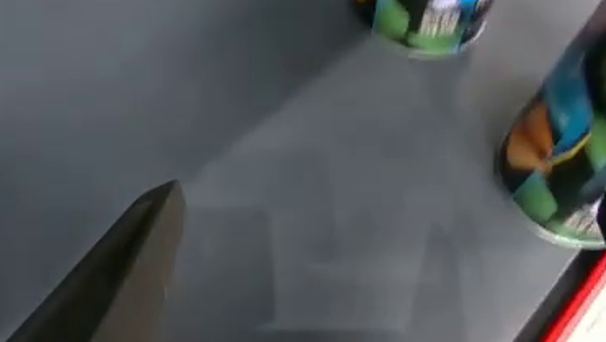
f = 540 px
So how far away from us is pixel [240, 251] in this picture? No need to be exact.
About 20 centimeters from the camera.
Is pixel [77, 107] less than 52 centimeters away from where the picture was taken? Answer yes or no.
Yes
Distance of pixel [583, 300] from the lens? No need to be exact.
19 centimeters, roughly.
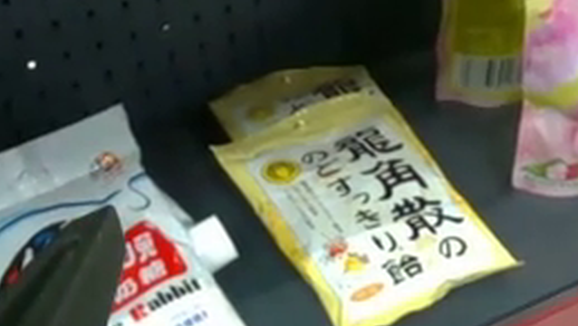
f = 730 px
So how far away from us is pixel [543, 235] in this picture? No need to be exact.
About 49 centimeters from the camera.
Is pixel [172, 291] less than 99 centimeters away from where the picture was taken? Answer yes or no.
Yes
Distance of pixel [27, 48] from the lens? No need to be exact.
53 centimeters, roughly.
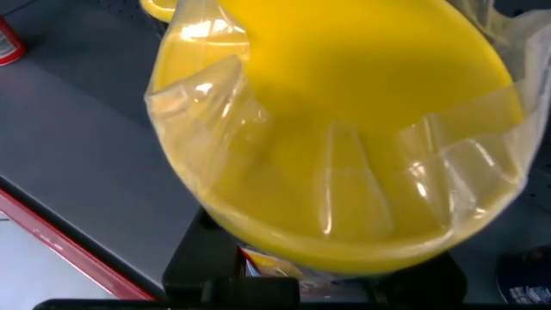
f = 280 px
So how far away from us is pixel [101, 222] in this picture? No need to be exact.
About 28 centimeters from the camera.
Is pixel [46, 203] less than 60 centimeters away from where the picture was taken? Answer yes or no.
Yes
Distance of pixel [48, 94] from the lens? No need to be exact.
37 centimeters, roughly.
